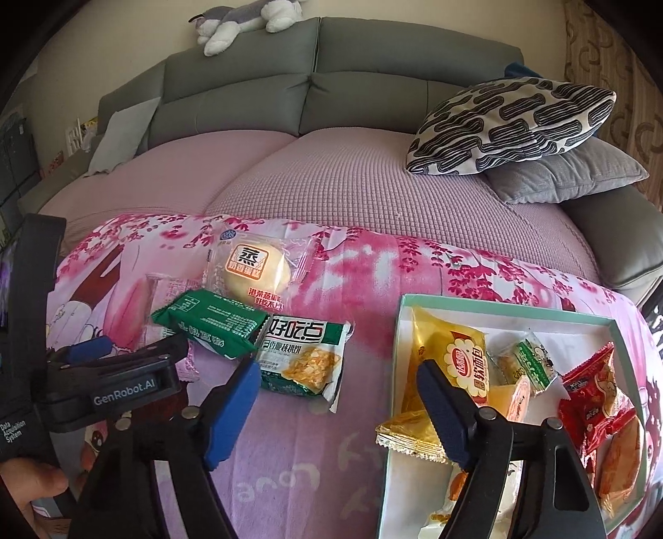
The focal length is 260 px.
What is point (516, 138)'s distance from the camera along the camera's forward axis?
0.857 ft

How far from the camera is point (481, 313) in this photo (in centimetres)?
18.7

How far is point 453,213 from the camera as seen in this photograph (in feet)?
1.039

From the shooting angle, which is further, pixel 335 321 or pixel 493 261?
pixel 493 261

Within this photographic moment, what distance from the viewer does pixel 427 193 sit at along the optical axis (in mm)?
339

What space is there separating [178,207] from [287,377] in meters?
0.414

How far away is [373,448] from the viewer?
140mm

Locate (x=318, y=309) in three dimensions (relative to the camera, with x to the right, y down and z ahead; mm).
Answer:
(-15, 14, 214)

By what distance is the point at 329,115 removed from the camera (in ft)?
2.214

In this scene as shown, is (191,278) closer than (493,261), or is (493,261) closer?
(191,278)

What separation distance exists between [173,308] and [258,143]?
653 millimetres

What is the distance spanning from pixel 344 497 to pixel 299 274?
7.48 inches

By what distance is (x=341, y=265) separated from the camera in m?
0.247

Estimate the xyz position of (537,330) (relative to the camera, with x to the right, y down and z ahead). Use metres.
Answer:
(0.191, 0.036, 0.185)

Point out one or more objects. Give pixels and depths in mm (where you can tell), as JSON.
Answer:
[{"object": "pink cartoon-print cloth", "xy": [298, 468], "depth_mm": 130}, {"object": "green-and-white glossy walnut-cookie packet", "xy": [304, 356], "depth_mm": 158}, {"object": "quilted mauve cover", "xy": [356, 182], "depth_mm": 360}, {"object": "plush toy", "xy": [245, 20]}, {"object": "black-and-white patterned cushion", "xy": [509, 124], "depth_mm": 257}, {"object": "shallow mint-rimmed white cardboard box", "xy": [509, 309], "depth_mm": 182}]

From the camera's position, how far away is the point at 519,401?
0.117 meters

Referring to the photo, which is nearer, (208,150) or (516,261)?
(516,261)

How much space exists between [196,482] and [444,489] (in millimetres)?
150
